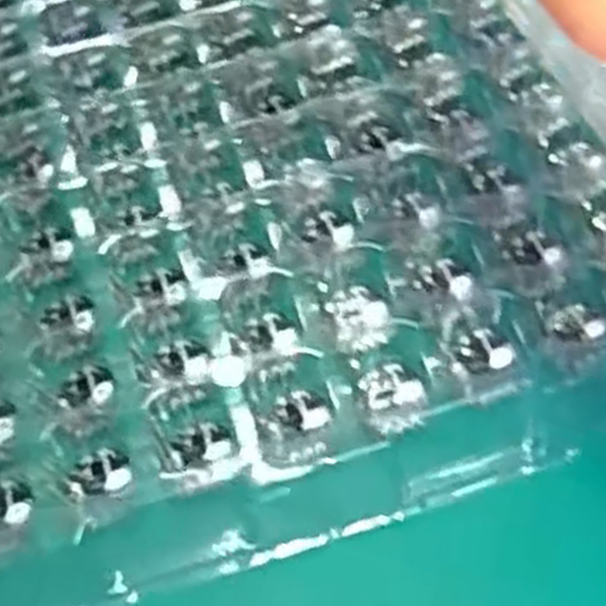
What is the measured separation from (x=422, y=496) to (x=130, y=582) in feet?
0.298

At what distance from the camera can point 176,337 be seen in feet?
1.101

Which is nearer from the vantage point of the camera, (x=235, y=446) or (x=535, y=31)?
(x=235, y=446)

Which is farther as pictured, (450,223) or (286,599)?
(450,223)

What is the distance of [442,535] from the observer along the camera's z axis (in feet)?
0.988

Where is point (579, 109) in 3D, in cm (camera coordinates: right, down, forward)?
(10.6, -7.4, 38.5)

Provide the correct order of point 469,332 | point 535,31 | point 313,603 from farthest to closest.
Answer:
point 535,31 > point 469,332 > point 313,603

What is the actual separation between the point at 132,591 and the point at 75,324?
0.094m

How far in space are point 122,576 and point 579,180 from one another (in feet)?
0.686

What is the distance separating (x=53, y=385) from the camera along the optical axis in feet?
1.078

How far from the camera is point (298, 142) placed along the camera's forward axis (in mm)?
379

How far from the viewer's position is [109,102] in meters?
0.381

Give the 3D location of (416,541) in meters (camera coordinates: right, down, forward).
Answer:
(0.034, 0.071, 0.301)

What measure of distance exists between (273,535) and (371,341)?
72 mm

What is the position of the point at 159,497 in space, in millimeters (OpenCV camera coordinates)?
(-44, 60, 307)

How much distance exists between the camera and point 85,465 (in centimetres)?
31.3

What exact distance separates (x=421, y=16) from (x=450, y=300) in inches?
5.15

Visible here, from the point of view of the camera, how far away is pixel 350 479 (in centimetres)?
30.8

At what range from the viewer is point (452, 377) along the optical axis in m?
0.324

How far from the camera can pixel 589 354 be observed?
32.4 centimetres

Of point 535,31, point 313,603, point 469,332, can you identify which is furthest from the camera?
point 535,31

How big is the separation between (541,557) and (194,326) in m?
0.132

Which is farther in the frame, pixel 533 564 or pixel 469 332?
pixel 469 332
